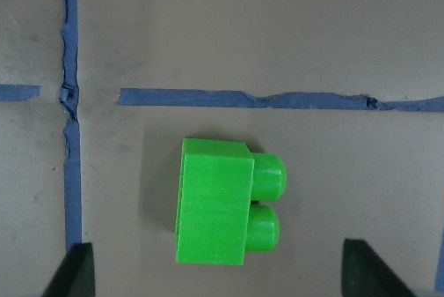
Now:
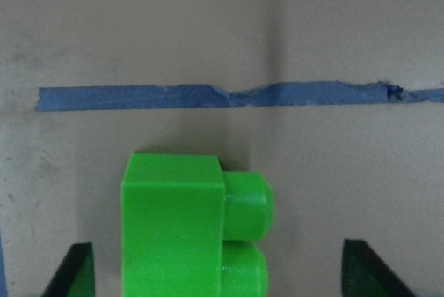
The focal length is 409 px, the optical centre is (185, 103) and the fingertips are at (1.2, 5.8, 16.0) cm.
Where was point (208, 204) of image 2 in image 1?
[242, 172]
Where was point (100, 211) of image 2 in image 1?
[157, 180]
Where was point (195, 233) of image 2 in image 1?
[232, 192]
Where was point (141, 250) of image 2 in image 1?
[194, 202]
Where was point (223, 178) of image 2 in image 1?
[252, 155]
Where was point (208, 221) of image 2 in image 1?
[241, 185]
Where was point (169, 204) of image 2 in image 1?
[215, 171]
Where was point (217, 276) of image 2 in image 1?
[245, 224]
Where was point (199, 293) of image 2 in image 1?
[232, 235]
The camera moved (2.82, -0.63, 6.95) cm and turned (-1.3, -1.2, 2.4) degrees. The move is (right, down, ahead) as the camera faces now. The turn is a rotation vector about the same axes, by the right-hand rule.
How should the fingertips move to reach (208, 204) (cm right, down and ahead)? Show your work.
Same point in image 1: (242, 172)
Lens distortion: small
Corrected for the turn = (242, 172) rotated by (1.3, 1.2, -2.4) degrees = (253, 160)
Disparity in x = 253 − 208 = 45 px
Pixels from centre = 253 − 185 = 68 px
Depth = (focal length × move right − pixels from centre × move ahead) ÷ disparity = (409 × 2.82 − 68 × 6.95) ÷ 45 = (1153.38 − 472.6) ÷ 45 = 680.78 ÷ 45 = 15.1 cm
Right of the camera = (x − centre x) × depth ÷ focal length = (208 − 185) × 15.1 ÷ 409 = 0.8 cm
Down from the camera = (y − centre y) × depth ÷ focal length = (204 − 103) × 15.1 ÷ 409 = 3.7 cm
Offset = (right, down, depth) − fingertips = (0.8, 3.7, 15.1) − (1.2, 5.8, 16.0) = (-0.4, -2.1, -0.9) cm
Between the fingers? no
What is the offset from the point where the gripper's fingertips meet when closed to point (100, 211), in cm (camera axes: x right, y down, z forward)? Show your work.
Same point in image 1: (157, 180)
Lens distortion: small
Corrected for the turn = (157, 180) rotated by (1.3, 1.2, -2.4) degrees = (169, 171)
Disparity in x = 169 − 100 = 69 px
Pixels from centre = 169 − 185 = -16 px
Depth = (focal length × move right − pixels from centre × move ahead) ÷ disparity = (409 × 2.82 − (-16) × 6.95) ÷ 69 = (1153.38 − (-111.2)) ÷ 69 = 1264.58 ÷ 69 = 18.3 cm
Right of the camera = (x − centre x) × depth ÷ focal length = (100 − 185) × 18.3 ÷ 409 = -3.8 cm
Down from the camera = (y − centre y) × depth ÷ focal length = (211 − 103) × 18.3 ÷ 409 = 4.8 cm
Offset = (right, down, depth) − fingertips = (-3.8, 4.8, 18.3) − (1.2, 5.8, 16.0) = (-5.0, -1.0, 2.3) cm
Between the fingers? no
